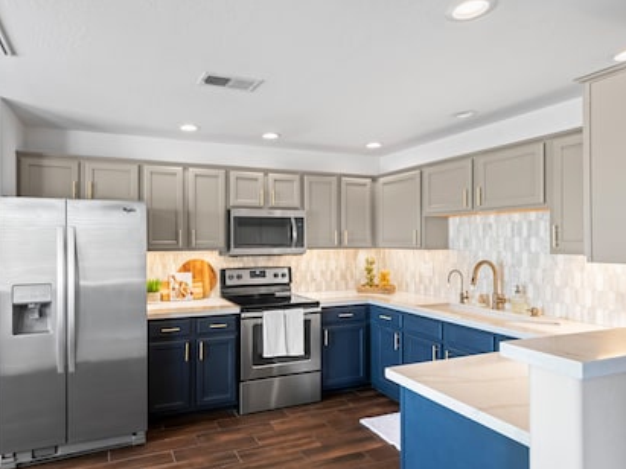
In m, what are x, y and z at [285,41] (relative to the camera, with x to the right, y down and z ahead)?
(-0.15, -0.95, 2.04)

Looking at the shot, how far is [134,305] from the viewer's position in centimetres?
282

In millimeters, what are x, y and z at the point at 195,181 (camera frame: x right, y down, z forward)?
(-1118, -492, 3709)

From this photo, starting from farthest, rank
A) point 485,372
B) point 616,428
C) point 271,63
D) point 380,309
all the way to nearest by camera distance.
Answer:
1. point 380,309
2. point 271,63
3. point 485,372
4. point 616,428

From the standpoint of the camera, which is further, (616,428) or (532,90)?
(532,90)

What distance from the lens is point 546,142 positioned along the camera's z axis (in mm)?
3127

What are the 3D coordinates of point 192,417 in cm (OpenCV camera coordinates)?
(-105, 157, 337)

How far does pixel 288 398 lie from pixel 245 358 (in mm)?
557

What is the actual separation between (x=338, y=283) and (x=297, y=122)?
2054mm

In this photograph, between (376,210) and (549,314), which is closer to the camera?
(549,314)

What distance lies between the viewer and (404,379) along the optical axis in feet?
5.68

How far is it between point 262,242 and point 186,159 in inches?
44.1

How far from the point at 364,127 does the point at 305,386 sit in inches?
93.8

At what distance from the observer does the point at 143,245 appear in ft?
9.44

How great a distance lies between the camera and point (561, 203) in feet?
10.00

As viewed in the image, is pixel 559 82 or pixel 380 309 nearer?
pixel 559 82

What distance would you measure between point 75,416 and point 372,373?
2712 millimetres

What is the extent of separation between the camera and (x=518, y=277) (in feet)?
12.1

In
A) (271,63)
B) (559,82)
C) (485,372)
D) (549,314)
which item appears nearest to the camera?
(485,372)

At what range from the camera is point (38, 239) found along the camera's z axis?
2503 mm

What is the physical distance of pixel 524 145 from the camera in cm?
326

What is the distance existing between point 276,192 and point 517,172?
2.03 meters

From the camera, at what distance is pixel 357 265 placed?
4962 millimetres
